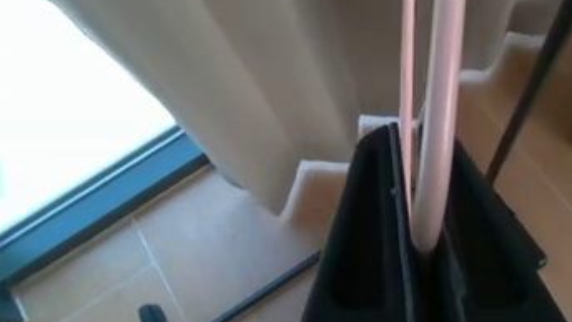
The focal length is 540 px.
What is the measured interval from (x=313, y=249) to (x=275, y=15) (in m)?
0.645

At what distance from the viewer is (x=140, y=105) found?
1176mm

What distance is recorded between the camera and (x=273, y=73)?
0.865 meters

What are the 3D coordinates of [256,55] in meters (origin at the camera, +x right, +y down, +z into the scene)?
(-0.039, -0.154, 0.810)

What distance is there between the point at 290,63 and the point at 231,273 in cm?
58.7

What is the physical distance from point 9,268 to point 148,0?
91.2 centimetres

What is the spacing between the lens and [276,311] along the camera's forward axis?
120.0cm

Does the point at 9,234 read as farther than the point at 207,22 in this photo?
Yes

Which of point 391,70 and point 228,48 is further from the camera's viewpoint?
point 391,70

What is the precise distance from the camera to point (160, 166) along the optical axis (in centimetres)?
129.1

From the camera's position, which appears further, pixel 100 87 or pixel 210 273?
pixel 210 273

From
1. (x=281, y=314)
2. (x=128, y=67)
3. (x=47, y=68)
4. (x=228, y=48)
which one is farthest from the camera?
(x=281, y=314)

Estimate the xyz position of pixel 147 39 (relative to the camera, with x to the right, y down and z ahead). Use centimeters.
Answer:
(-15.2, -13.7, 64.1)

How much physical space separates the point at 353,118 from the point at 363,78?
0.099 metres

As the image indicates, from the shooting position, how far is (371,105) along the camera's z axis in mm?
1216

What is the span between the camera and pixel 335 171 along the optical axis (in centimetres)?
127.5

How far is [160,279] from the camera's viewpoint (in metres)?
1.271

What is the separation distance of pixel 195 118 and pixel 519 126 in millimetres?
476

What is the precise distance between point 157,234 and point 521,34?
38.54 inches

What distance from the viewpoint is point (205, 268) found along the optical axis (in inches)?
49.57

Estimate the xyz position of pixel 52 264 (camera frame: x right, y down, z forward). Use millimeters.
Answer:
(-527, 239, 1337)

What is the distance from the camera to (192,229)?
4.257 ft

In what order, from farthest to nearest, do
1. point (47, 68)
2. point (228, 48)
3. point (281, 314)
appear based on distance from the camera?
point (281, 314) → point (47, 68) → point (228, 48)
